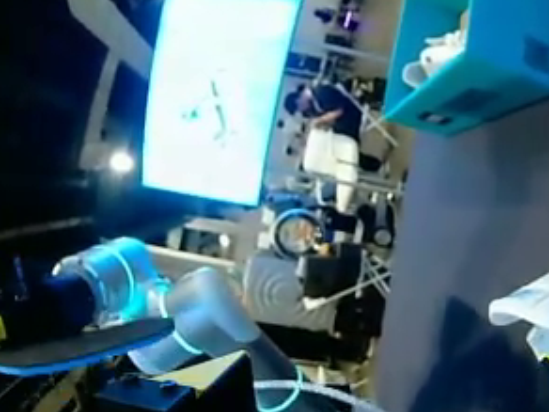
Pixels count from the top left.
What's the depth to the spot at (369, 15)? Report lengths in feet. Format: JSON Answer: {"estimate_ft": 18.3}
Relative to the camera, is the spot at (262, 311) farther off than the spot at (356, 19)? Format: JSON Answer: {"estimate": false}
The spot at (183, 42) — depth? Report lengths in feet. Format: JSON Answer: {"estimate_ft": 5.6}
